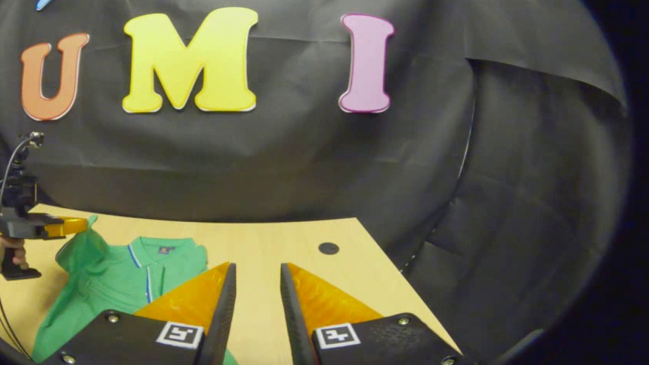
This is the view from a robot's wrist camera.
pixel <357, 102> or the shirt at <111, 274> farther away: pixel <357, 102>
direct distance the shirt at <111, 274>–pixel <335, 159> (centimeters): 63.7
estimated 3D distance, pixel <141, 117> to pixel <415, 147> (centimeters): 77.4
range pixel <357, 102> to pixel <384, 129> (centimeters): 12.1
deeper object, pixel <347, 330> vs pixel <232, 4>: pixel <232, 4>
pixel <141, 117> depth value (centimeters): 46.2
pixel <384, 129> depth from viewpoint (centimeters): 66.4
measured depth of pixel <335, 159> (centimeters): 66.5
